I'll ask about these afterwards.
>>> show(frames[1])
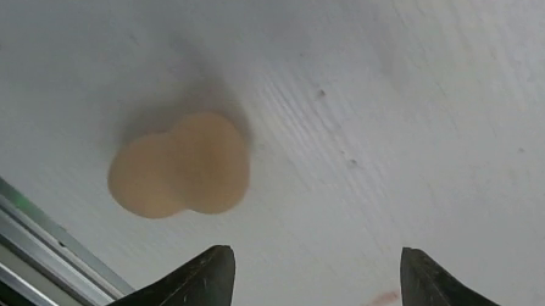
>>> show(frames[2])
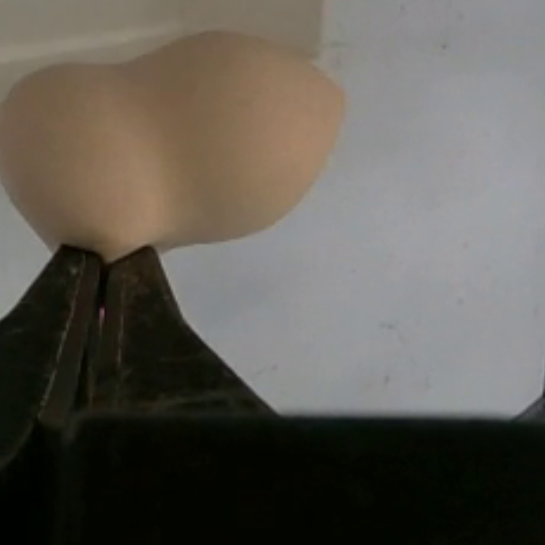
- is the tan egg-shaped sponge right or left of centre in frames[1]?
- left
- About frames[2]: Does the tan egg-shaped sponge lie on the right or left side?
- left
